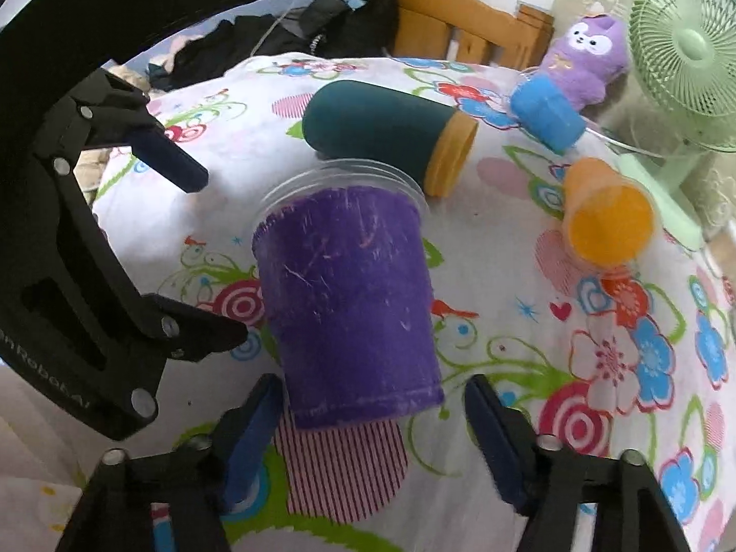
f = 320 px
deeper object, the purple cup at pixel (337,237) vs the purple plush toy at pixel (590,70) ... purple plush toy
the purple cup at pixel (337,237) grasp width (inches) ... 2.2
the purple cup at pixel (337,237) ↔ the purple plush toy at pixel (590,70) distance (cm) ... 52.2
